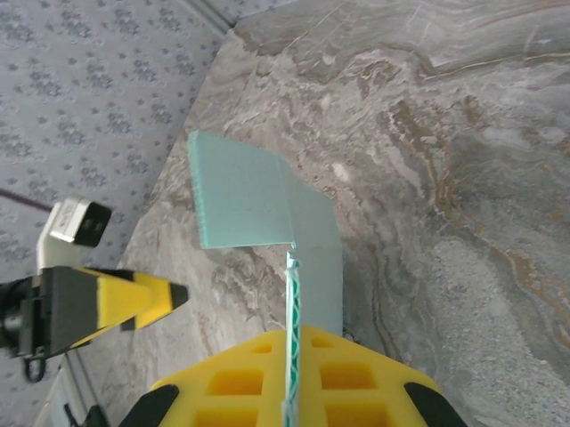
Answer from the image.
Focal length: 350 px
range to pixel x=463, y=394 - 24.0 cm
lens-to-pixel x=187, y=317 distance - 47.8 cm
pixel x=103, y=152 vs pixel x=12, y=129 closest - pixel x=12, y=129
camera depth of pixel x=61, y=41 - 58.7 cm
camera depth of pixel x=109, y=30 - 62.8 cm
pixel x=38, y=326 depth estimate - 24.5 cm
true distance pixel x=61, y=41 to pixel x=38, y=326 - 54.8 cm
